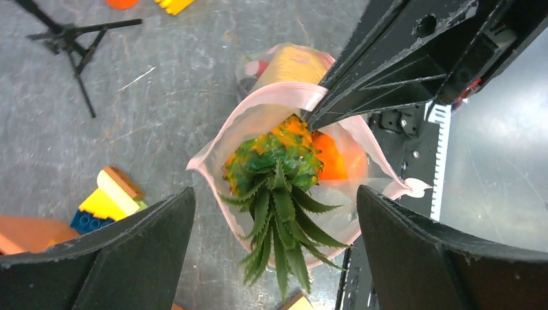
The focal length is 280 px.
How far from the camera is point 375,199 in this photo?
0.118 metres

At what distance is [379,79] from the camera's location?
15.0cm

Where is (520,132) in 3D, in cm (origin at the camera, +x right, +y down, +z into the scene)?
(40.9, -4.0, 46.7)

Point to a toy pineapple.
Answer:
(278,161)

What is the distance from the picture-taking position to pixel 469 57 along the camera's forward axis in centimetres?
13.5

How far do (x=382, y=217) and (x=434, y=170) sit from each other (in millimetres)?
395

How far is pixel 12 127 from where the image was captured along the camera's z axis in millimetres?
436

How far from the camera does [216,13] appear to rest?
1.621 feet

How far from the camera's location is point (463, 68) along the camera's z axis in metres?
0.141

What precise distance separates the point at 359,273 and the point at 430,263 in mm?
372

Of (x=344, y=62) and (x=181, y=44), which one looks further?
(x=181, y=44)

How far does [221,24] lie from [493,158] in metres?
0.514

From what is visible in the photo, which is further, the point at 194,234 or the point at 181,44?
the point at 181,44

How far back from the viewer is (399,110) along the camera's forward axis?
1.493 feet

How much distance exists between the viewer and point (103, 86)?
0.456 meters

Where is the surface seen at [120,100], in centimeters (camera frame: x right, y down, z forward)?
(-25.7, -9.0, 45.2)

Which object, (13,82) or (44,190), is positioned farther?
(13,82)

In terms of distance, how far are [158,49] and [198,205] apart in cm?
27.6
